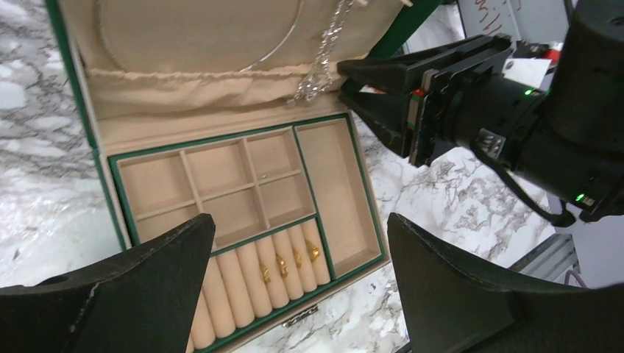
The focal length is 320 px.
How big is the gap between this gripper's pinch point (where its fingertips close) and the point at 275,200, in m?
0.141

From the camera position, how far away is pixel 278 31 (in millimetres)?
207

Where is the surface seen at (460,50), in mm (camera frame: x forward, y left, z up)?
(237, -109, 98)

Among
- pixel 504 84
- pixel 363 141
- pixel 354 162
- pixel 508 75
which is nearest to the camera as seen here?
pixel 504 84

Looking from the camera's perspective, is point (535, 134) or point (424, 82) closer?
point (535, 134)

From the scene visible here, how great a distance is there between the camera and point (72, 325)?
0.061 metres

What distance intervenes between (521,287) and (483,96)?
0.613 ft

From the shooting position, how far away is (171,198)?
0.243m

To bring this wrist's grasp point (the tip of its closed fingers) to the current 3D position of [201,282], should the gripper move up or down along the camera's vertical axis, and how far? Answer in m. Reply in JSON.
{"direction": "down", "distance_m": 0.024}

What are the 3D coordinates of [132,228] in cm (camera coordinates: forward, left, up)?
(21.7, 12.6, -3.3)

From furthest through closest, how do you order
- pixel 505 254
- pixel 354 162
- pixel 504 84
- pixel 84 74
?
pixel 505 254 > pixel 354 162 > pixel 504 84 > pixel 84 74

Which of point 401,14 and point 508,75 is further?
point 508,75

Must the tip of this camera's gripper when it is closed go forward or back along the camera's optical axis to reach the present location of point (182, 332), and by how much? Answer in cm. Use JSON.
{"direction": "back", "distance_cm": 3.6}

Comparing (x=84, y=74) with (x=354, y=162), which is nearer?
(x=84, y=74)

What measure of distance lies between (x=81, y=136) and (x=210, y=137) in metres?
0.107

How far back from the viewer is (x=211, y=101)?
8.91 inches

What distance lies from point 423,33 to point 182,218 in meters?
0.463

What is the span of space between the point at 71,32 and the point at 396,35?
0.726 feet

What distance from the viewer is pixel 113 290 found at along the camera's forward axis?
0.074m

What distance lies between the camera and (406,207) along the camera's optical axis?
445 mm

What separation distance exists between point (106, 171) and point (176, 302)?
5.69 inches

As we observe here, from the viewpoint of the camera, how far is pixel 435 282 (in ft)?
0.303

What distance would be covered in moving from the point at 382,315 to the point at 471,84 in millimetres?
299

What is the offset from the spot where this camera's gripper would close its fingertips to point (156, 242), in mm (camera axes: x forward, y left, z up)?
(-44, 45, -2)

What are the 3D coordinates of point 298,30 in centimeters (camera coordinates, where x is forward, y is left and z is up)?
(21.3, 1.1, 10.0)

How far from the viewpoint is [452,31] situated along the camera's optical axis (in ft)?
1.805

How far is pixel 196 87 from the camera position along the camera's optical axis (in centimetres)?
20.9
